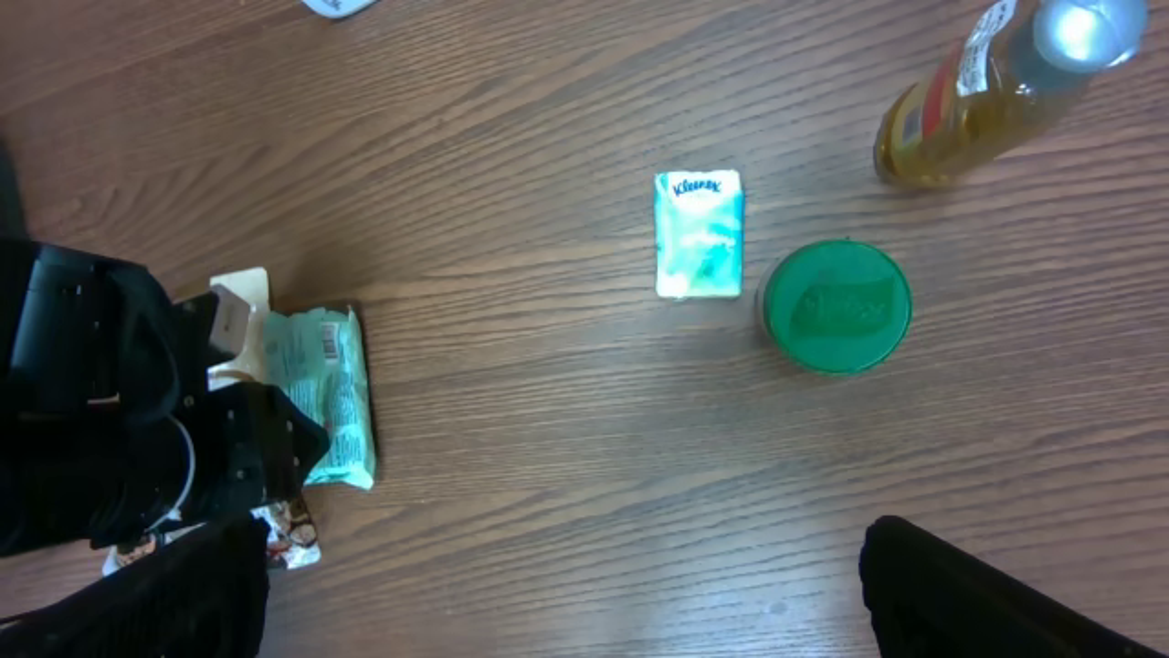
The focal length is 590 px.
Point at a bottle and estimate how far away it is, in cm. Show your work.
Position in the image: (959, 101)
Edges: (968, 36), (1045, 127)
Span in pixels = √((1045 - 968)² + (127 - 36)²) = 119 px
Real span ≈ 4.7 cm
Depth = focal length × real span / span in pixels = 590 × 4.7 / 119 = 23.3 cm
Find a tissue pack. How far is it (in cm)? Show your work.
Position in the image: (700, 233)
Edges: (699, 172), (699, 298)
Span in pixels = 298 - 172 = 126 px
Real span ≈ 7.4 cm
Depth = focal length × real span / span in pixels = 590 × 7.4 / 126 = 34.7 cm
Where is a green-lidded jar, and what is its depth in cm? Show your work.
Position in the image: (835, 306)
Edges: (758, 307), (910, 307)
Span in pixels = 910 - 758 = 152 px
Real span ≈ 6.9 cm
Depth = focal length × real span / span in pixels = 590 × 6.9 / 152 = 26.8 cm
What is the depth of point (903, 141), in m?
0.307
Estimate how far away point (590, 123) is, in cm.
38.7
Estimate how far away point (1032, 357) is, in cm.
33.9
